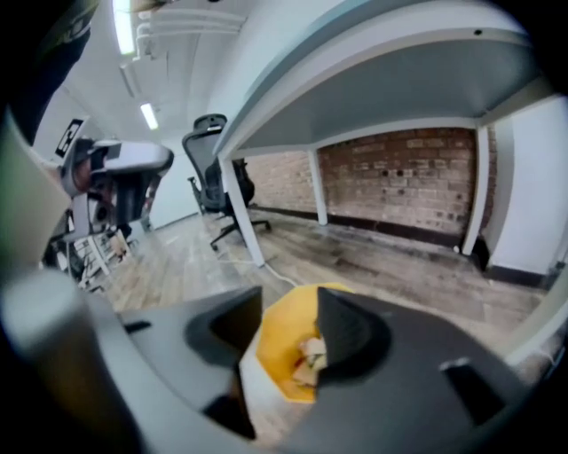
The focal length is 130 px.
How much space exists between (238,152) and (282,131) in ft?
0.940

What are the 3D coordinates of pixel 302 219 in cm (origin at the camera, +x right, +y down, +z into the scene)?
(14.7, -2.4, 147.0)

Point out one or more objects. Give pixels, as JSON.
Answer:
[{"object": "tabletop", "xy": [399, 88]}, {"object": "yellow bin", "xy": [277, 350]}]

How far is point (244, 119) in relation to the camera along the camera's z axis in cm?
32.8

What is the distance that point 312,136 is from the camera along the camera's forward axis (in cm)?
73.5

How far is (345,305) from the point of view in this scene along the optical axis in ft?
0.262

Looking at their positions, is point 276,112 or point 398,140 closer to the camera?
point 276,112

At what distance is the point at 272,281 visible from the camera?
0.706 meters

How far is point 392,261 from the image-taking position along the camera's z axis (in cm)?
60.1

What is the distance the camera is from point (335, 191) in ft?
3.466

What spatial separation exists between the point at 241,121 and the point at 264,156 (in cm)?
140.4

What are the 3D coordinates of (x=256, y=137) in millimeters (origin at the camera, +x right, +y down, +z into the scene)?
(-143, -364, 515)

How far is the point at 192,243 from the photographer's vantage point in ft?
4.956

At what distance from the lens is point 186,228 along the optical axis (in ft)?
7.886

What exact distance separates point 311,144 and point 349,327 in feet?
3.676

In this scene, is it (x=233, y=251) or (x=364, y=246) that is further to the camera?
(x=233, y=251)

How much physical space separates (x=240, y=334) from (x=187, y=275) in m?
1.166

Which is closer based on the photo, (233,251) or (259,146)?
(259,146)
